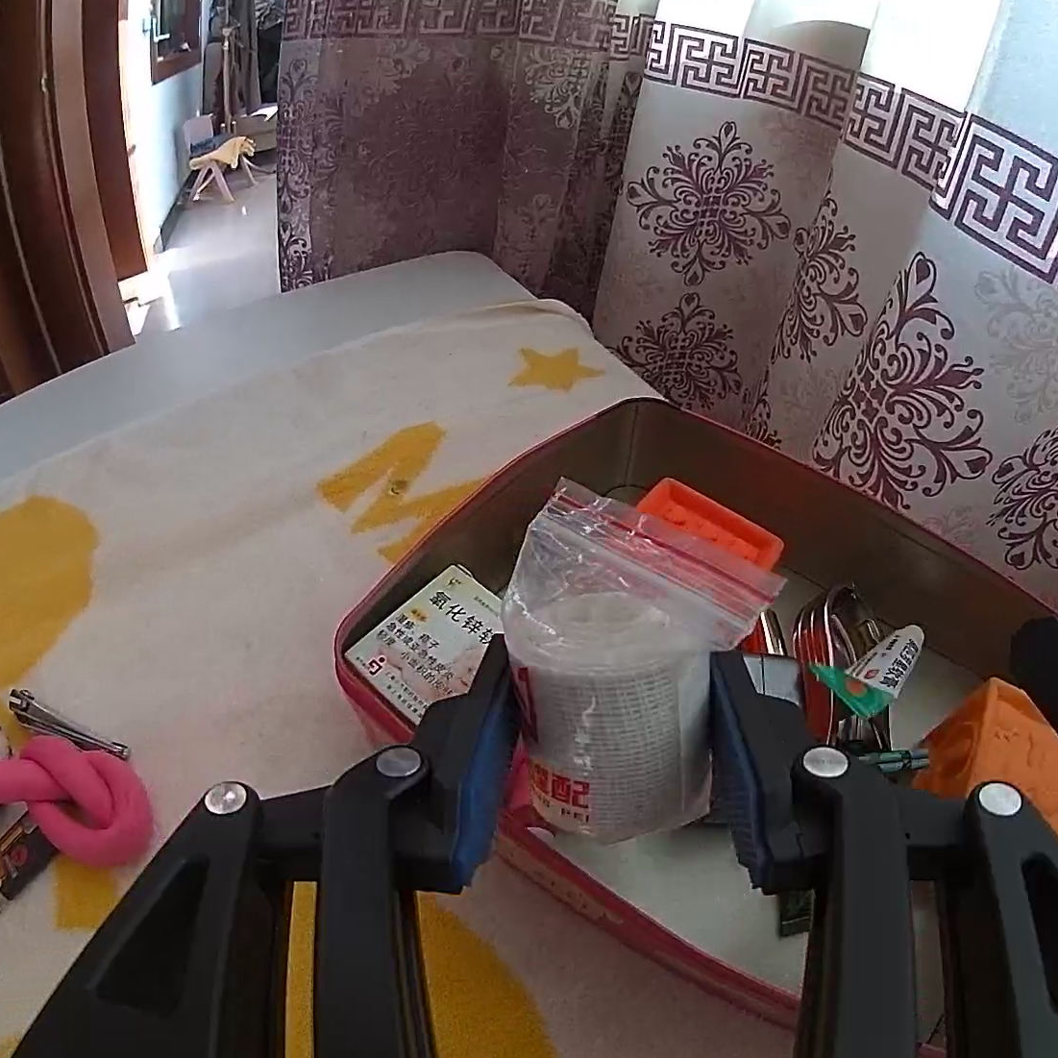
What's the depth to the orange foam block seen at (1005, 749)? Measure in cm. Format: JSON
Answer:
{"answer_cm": 15.5}
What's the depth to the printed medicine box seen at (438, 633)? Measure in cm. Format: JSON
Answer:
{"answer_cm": 17.4}
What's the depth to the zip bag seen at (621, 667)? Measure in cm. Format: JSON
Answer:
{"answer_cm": 9.0}
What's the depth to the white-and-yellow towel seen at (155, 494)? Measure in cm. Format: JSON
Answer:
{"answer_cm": 25.0}
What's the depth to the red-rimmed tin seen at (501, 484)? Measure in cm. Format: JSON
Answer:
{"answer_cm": 21.4}
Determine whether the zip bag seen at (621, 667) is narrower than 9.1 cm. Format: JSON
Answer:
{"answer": true}
